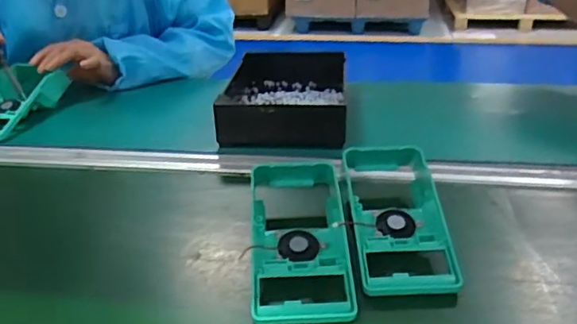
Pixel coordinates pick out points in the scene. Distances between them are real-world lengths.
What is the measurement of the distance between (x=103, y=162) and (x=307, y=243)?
0.320m

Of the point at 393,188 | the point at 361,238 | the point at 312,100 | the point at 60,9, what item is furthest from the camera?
the point at 60,9

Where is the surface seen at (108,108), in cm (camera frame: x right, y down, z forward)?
(-29.7, -8.9, 94.8)

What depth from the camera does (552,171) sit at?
641 millimetres

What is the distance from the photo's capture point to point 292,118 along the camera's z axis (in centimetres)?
68.8

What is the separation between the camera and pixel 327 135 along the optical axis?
2.271 feet

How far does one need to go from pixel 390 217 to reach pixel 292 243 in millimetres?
96

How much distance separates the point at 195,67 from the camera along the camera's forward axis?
1007 millimetres

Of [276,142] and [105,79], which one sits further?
[105,79]

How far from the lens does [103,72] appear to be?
0.907 m

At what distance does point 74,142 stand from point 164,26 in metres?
0.279

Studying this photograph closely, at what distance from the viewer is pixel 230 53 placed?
105.6cm

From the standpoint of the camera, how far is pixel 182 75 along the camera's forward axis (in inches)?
38.77

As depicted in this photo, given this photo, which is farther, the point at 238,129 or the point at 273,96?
the point at 273,96

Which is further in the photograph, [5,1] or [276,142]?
[5,1]

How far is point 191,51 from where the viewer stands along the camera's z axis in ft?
3.320

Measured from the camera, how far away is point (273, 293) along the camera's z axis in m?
0.480

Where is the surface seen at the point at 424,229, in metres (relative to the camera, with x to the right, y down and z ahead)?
(0.121, 0.060, 0.512)

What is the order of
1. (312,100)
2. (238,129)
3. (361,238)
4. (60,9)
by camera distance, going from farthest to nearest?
(60,9) > (312,100) > (238,129) > (361,238)

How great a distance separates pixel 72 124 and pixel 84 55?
0.353 ft

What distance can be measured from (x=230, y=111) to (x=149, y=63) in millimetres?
321

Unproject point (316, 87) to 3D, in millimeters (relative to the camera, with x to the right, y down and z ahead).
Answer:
(44, -115, 887)

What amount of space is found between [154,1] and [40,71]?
0.855 ft
